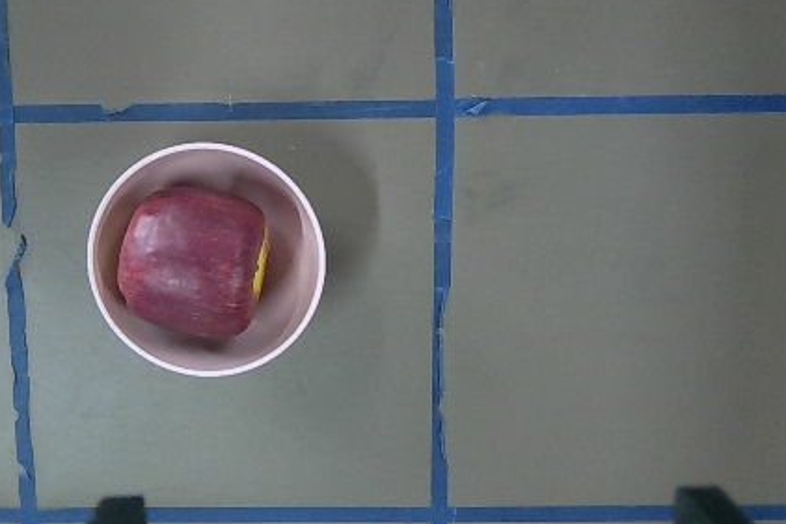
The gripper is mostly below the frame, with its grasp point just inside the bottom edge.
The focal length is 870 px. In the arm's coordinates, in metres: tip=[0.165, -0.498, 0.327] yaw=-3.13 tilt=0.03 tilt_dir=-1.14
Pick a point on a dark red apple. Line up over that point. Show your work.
Dark red apple: at (194, 245)
Spot straight below the gripper: (374, 257)
Offset right in the picture ≈ -0.089 m
Offset up in the picture ≈ 0.017 m
Picture right, in the arm's axes = (cos(yaw), sin(yaw)) = (cos(-3.13), sin(-3.13)) = (-1.000, -0.012)
Picture up, in the arm's axes = (-sin(yaw), cos(yaw)) = (0.012, -1.000)
Move = offset right × picture right + offset up × picture up = -0.089 × (-1.000, -0.012) + 0.017 × (0.012, -1.000) = (0.089, -0.016) m
Goal = tip + move = (0.165, -0.498) + (0.089, -0.016) = (0.254, -0.514) m
Distance to move = √(0.089² + (-0.016)²) = 0.090 m
Lined up before the move (within 0.02 m)? 0.090 ≥ 0.02, so no
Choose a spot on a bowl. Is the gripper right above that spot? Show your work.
Bowl: at (211, 165)
Spot straight below the gripper: (374, 257)
Offset right in the picture ≈ -0.086 m
Offset up in the picture ≈ 0.055 m
Picture right, in the arm's axes = (cos(yaw), sin(yaw)) = (cos(-3.13), sin(-3.13)) = (-1.000, -0.012)
Picture up, in the arm's axes = (-sin(yaw), cos(yaw)) = (0.012, -1.000)
Move = offset right × picture right + offset up × picture up = -0.086 × (-1.000, -0.012) + 0.055 × (0.012, -1.000) = (0.087, -0.054) m
Goal = tip + move = (0.165, -0.498) + (0.087, -0.054) = (0.252, -0.552) m
Distance to move = √(0.087² + (-0.054)²) = 0.102 m
Lined up (within 0.02 m)? 0.102 ≥ 0.02, so no
